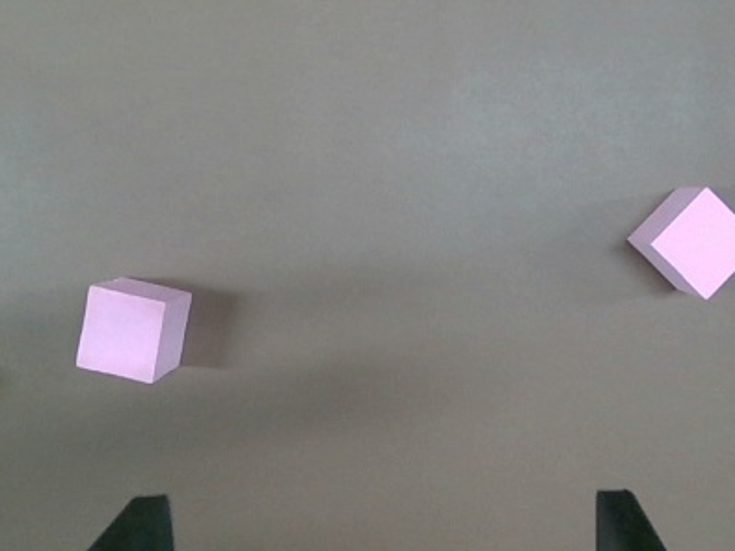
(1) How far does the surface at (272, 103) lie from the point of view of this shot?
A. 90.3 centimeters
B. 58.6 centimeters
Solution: B
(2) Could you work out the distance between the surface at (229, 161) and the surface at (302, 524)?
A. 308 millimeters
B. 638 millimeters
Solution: A
